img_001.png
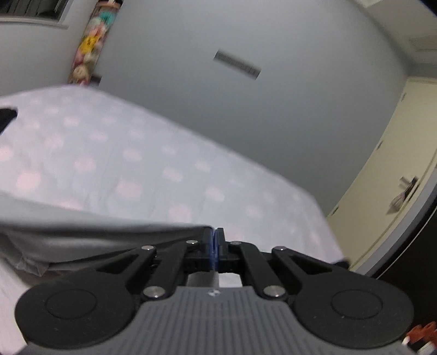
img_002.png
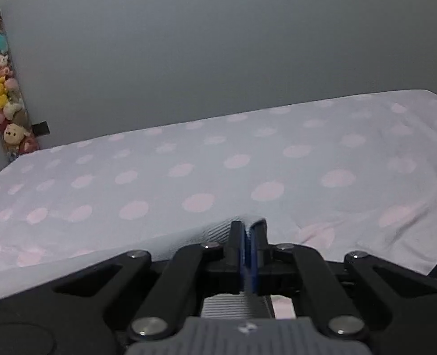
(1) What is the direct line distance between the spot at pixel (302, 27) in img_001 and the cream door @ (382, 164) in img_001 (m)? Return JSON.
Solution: {"estimate_m": 1.46}
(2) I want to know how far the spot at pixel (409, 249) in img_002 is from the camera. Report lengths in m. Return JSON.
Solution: {"estimate_m": 0.45}
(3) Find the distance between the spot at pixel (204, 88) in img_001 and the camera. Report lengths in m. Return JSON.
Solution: {"estimate_m": 1.57}
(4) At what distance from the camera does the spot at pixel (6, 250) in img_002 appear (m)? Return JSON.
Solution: {"estimate_m": 0.67}
